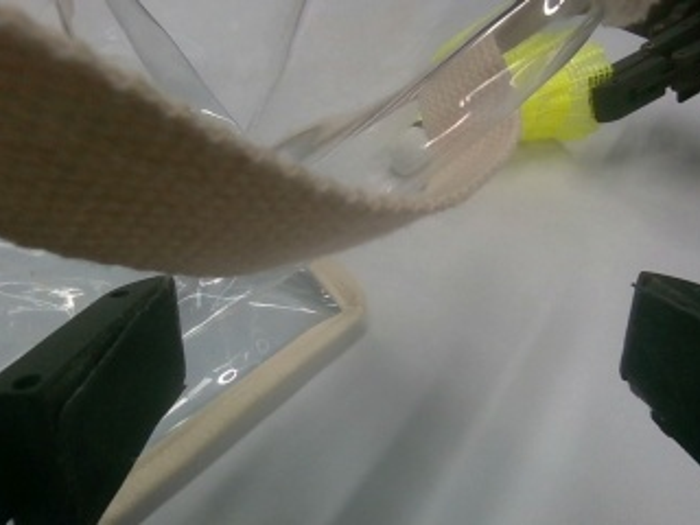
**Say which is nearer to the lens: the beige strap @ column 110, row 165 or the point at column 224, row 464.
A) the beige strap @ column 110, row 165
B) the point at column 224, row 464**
A)

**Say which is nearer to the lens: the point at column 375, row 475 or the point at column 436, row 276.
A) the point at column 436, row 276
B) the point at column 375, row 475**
B)

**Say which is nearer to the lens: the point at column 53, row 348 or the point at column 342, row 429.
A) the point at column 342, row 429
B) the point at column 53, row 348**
B)

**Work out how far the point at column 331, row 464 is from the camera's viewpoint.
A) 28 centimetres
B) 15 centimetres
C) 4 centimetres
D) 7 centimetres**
B)

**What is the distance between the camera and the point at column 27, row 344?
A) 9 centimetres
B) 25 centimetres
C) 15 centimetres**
C)

